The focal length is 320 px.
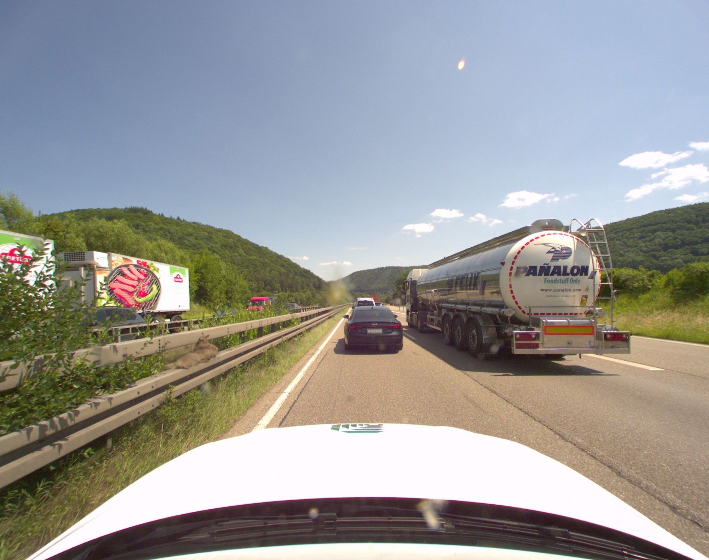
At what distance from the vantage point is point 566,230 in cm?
707

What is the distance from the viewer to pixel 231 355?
5250 mm

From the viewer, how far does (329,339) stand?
13.5 m

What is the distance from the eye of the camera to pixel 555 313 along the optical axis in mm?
6825

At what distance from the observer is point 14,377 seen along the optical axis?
2.00m

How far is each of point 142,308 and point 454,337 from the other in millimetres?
9266

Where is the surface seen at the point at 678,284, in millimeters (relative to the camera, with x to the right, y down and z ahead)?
(29060, 433, 28997)

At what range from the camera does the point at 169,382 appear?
3.58 metres

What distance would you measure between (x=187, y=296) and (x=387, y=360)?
16.6 metres

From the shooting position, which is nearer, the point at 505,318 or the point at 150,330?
the point at 150,330

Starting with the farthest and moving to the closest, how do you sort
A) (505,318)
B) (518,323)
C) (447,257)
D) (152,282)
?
(152,282), (447,257), (518,323), (505,318)

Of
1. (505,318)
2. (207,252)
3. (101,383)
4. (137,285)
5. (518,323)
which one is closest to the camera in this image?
(101,383)

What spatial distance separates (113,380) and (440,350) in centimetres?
848

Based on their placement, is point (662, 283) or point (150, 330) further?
point (662, 283)

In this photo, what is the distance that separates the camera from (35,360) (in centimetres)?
212

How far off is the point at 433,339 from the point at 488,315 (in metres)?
4.60

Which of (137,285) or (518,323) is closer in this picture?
(518,323)

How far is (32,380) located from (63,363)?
0.80 ft

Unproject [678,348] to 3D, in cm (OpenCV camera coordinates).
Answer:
(1041, 220, 1027)

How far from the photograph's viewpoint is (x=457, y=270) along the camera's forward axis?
10.9 metres

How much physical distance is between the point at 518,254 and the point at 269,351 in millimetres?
6352

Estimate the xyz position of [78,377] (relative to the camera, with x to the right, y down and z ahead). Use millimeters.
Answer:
(-2281, 798, 2606)

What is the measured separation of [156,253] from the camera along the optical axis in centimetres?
4280
